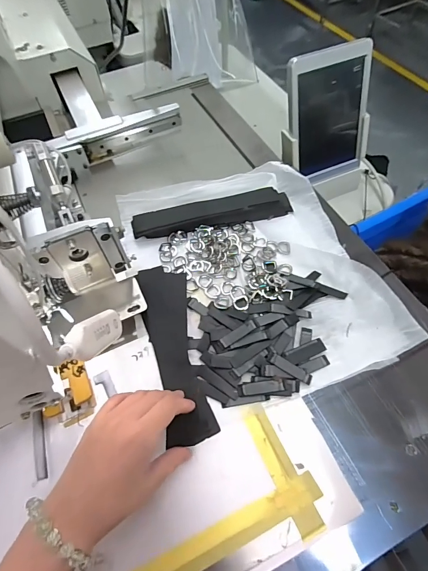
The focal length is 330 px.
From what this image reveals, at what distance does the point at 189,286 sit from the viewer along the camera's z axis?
1.393ft

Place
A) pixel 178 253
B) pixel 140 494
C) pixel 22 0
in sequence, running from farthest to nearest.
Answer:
pixel 22 0 > pixel 178 253 > pixel 140 494

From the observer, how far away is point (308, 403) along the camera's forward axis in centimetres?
34.8

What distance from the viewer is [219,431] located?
0.341m

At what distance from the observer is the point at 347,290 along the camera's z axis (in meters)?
0.401

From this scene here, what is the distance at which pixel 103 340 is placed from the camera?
0.920 ft

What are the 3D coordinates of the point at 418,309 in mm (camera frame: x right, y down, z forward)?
(246, 29, 403)

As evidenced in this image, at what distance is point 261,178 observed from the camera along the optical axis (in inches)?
19.01

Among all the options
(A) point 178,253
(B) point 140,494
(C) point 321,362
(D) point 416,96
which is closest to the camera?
(B) point 140,494

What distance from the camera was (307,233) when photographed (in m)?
0.463

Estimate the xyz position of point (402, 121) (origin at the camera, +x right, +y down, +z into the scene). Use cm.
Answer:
(100.0, -86.8, 177.4)

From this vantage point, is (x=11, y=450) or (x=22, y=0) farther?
(x=22, y=0)

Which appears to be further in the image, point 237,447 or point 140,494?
point 237,447

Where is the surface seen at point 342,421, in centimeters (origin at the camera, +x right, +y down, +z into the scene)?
(13.1, 13.9, 34.3)

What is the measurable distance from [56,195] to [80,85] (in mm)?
322

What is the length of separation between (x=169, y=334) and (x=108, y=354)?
75 mm

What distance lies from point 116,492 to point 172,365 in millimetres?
138

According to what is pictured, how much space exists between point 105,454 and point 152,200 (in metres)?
0.333

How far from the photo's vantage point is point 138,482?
259 millimetres

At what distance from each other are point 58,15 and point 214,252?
2.150ft

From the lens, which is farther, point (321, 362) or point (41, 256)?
point (321, 362)

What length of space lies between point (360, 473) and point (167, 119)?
0.535 metres

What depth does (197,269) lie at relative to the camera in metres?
0.437
